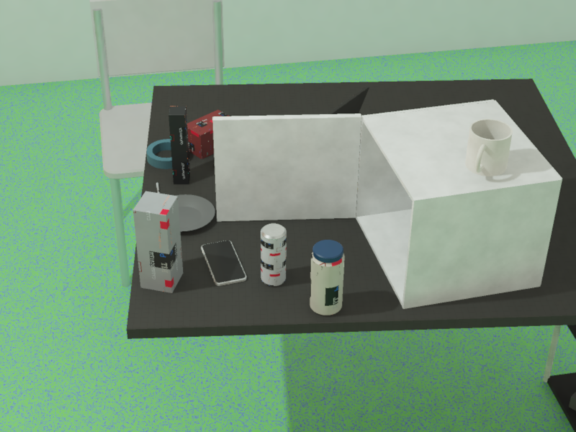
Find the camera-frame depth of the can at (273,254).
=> 2.08 meters
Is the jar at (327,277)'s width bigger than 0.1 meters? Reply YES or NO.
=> NO
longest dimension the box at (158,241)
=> 0.22 meters
